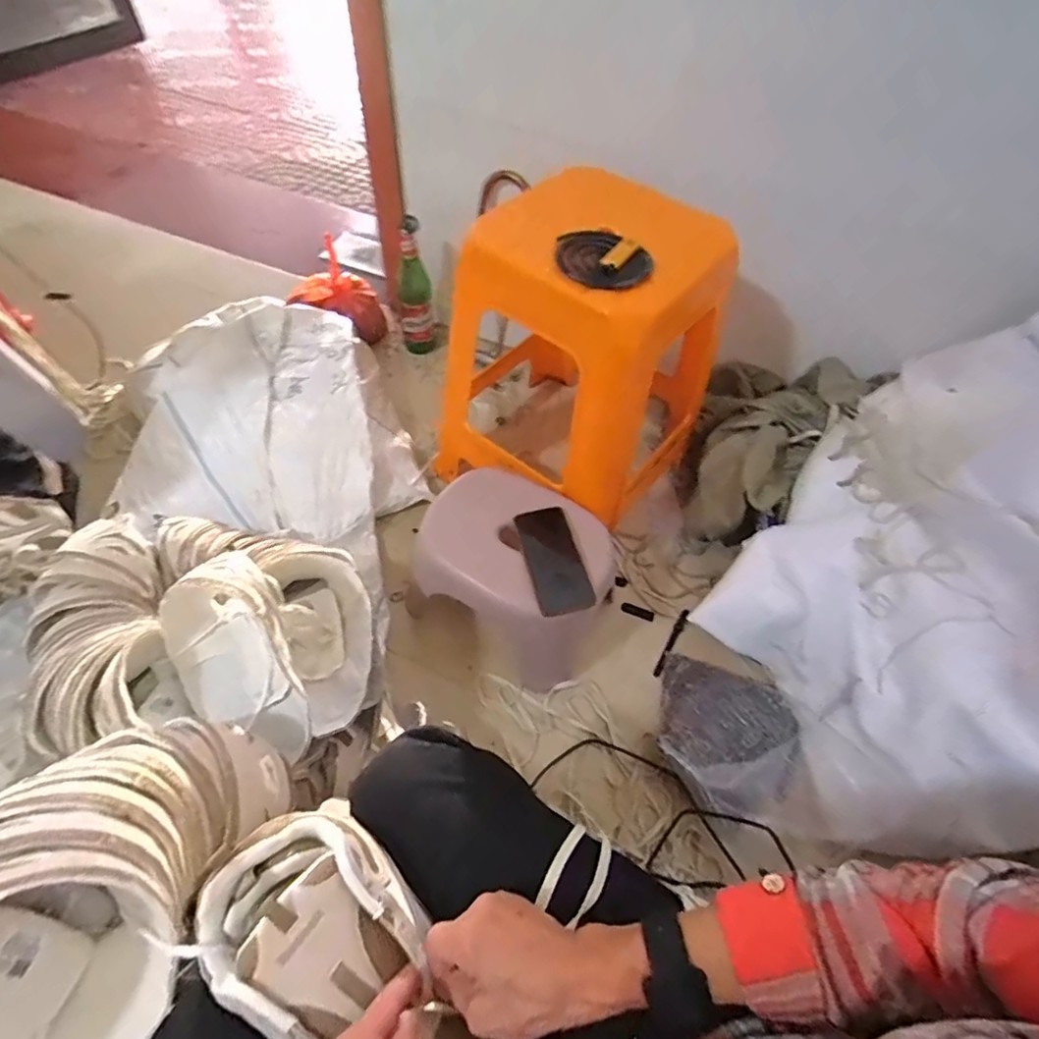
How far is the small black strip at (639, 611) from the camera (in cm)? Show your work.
Endpoints: (620, 605), (654, 618)
Actual span ≈ 6.1 cm
Span in the image = sqrt((654 - 620)^2 + (618 - 605)^2) = 36 px
Focal length ≈ 570 px
Depth = focal length * actual span / span in the image = 570 * 6.1 / 36 = 96.6 cm
